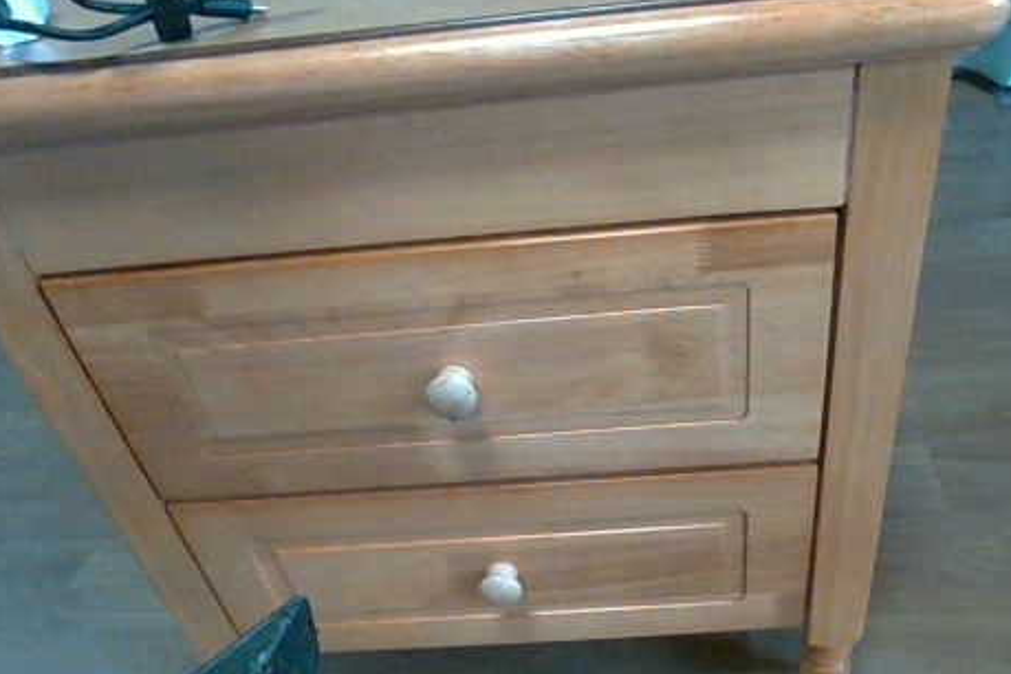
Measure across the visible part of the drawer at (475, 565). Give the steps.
True span ≈ 36.7 cm
Opposite edges: (212, 581), (810, 545)
Span in pixels = √((810 − 212)² + (581 − 545)²) = 599 px
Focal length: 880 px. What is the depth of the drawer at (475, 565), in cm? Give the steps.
Depth = focal length × true span ÷ span in pixels = 880 × 36.7 ÷ 599 = 53.9 cm
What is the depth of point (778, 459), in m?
0.473
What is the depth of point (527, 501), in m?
0.494
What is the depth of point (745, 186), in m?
0.372
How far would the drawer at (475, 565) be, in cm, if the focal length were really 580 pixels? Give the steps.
Depth = focal length × true span ÷ span in pixels = 580 × 36.7 ÷ 599 = 35.5 cm
